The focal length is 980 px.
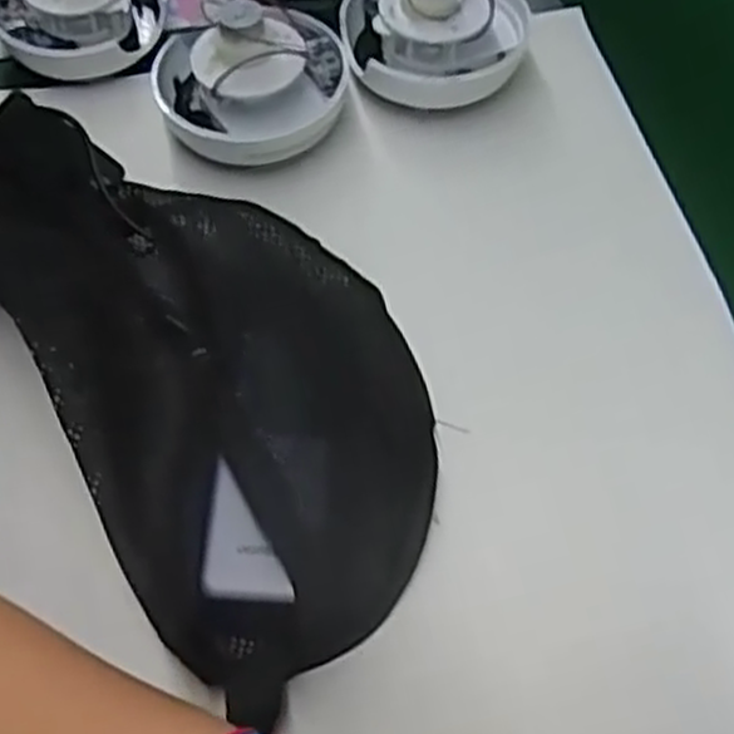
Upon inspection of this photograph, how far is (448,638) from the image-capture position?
433 millimetres

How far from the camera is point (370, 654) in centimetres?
42.2

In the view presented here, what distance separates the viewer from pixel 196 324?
1.416ft

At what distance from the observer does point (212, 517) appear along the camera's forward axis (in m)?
0.385

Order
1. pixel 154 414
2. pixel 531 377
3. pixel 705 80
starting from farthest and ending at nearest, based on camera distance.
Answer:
pixel 705 80
pixel 531 377
pixel 154 414

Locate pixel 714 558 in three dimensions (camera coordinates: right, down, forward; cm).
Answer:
(15.5, 8.6, 44.6)

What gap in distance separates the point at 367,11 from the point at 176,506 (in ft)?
1.028

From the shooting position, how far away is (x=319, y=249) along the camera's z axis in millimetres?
482

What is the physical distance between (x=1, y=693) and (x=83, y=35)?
1.290ft

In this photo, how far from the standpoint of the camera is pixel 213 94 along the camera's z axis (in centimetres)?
52.8

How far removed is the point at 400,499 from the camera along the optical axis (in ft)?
1.409

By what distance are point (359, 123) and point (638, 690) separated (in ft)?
1.106

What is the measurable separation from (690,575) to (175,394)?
0.798 feet

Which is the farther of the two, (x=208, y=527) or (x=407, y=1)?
(x=407, y=1)

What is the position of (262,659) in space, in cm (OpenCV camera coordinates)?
(-4.2, 11.8, 39.2)

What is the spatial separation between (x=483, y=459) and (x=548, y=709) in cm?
11.3

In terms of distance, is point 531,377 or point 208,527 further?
point 531,377

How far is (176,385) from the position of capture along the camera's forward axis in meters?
0.426

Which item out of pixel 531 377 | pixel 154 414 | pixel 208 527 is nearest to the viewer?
pixel 208 527

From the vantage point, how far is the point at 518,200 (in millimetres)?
545

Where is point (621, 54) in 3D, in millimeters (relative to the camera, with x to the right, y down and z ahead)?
(261, -320, 1036)

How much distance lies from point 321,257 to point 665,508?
0.652 feet

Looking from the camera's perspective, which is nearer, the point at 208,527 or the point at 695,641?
the point at 208,527
